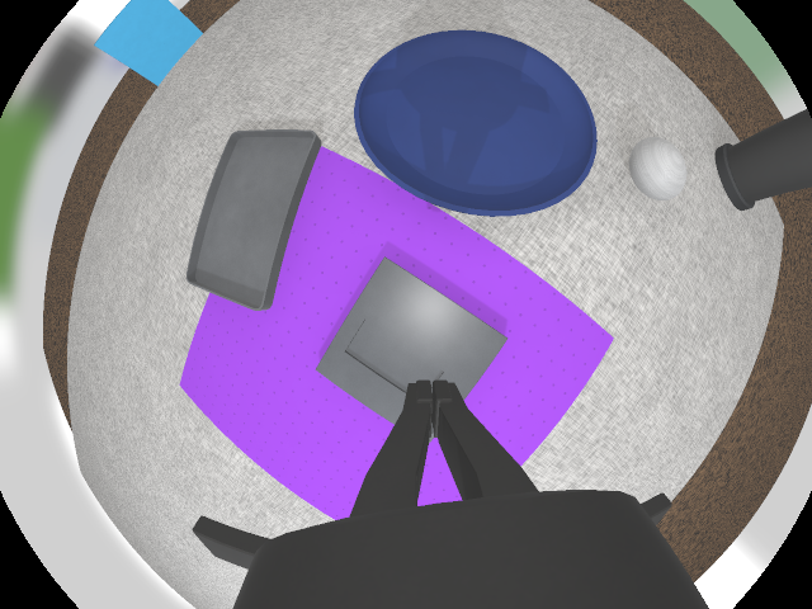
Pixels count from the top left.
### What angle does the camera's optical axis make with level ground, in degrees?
83 deg

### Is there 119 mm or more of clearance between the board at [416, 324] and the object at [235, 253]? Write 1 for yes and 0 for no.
0

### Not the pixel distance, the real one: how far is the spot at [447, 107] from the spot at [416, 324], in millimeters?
180 mm

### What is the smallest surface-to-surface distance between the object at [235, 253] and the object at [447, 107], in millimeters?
39 mm

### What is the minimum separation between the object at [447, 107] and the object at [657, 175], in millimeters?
37 mm

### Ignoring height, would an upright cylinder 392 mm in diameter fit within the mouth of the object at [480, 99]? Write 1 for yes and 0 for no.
0

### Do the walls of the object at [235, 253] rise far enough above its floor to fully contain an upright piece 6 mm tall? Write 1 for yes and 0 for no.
1

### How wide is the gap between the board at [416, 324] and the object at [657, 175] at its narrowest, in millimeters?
176 mm

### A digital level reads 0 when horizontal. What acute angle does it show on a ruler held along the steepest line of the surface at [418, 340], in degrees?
0 deg

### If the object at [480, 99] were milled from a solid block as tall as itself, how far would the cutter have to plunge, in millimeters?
19 mm

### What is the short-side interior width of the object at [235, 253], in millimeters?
106 mm

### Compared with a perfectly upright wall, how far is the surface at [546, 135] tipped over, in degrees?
90 deg

